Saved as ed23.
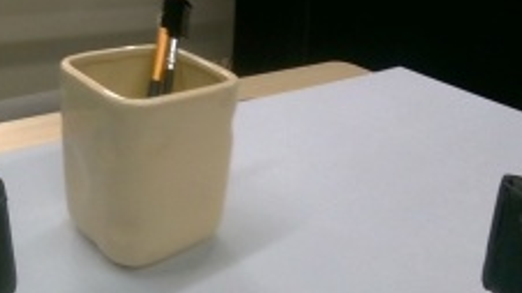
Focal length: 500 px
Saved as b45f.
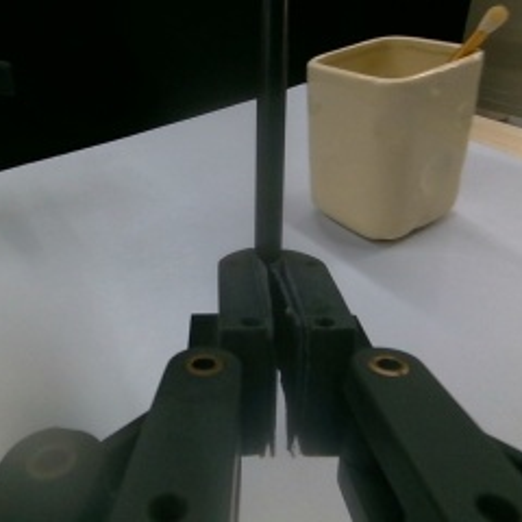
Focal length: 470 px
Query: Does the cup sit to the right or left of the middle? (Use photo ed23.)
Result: left
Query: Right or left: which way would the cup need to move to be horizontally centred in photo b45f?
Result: left
